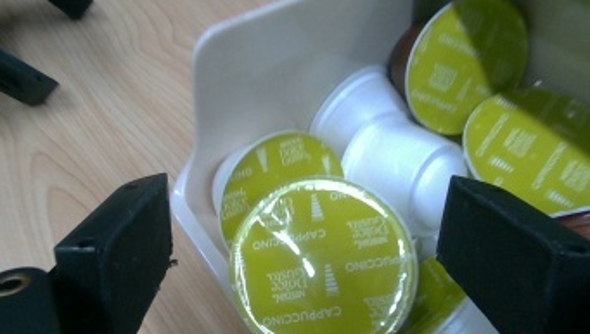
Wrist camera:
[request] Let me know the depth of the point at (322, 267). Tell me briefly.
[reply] 10.7 cm or so.
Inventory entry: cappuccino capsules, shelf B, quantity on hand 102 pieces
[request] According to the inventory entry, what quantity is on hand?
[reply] 102 pieces
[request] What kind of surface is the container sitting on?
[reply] It is sitting on a light wood-grain surface.
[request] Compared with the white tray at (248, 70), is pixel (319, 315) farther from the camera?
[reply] no
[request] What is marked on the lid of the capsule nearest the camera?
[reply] Repeated pale printed lettering
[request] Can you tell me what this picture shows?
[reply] A white container holding several coffee capsules, some with green foil lids and some showing their white sides, with dark gripper fingers at the edges of the view.
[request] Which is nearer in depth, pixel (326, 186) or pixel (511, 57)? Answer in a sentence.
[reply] Pixel (326, 186) sits closer.
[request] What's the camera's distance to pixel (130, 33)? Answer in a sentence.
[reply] I'd estimate 28.0 cm.
